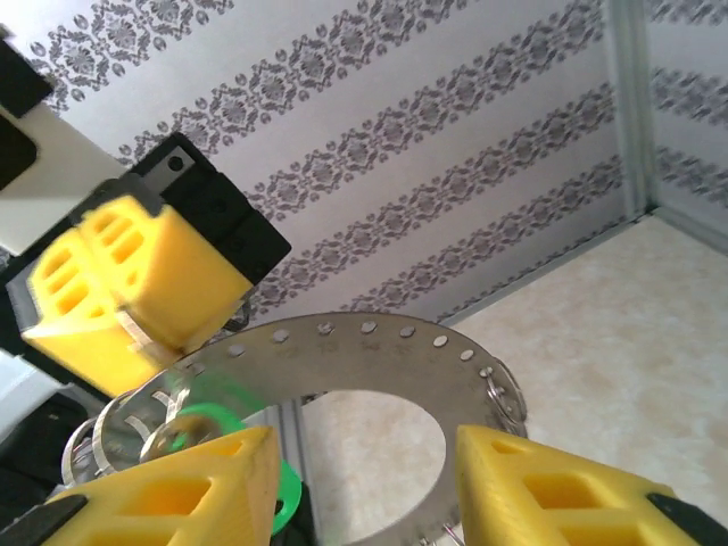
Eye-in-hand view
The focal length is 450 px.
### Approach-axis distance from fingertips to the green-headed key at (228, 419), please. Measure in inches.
0.3 inches

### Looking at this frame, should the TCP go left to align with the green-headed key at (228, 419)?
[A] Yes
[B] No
[A]

